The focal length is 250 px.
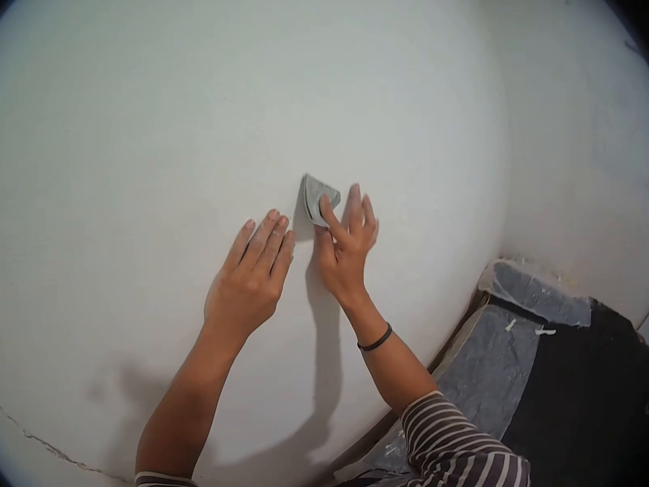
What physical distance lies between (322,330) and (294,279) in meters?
0.13

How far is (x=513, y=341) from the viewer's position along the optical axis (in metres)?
0.83

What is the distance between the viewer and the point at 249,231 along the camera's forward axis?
11.05 inches

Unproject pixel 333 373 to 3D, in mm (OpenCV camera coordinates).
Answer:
(24, 292, 510)

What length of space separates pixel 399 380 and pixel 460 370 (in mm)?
788

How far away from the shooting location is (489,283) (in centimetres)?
110.0

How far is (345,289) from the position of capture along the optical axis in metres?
0.34

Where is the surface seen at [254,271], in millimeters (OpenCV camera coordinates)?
(-78, 31, 270)

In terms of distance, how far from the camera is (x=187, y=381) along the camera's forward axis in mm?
208

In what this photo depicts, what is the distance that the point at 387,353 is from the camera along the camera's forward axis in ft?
1.12

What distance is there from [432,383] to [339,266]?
9.85 inches

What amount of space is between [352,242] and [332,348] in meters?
0.25

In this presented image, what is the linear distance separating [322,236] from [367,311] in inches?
5.04

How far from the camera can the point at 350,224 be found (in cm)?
37.0

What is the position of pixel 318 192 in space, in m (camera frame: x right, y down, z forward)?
(-0.008, -0.071, 0.342)

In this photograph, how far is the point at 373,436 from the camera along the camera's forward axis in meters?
1.09

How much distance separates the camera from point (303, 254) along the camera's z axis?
356 millimetres
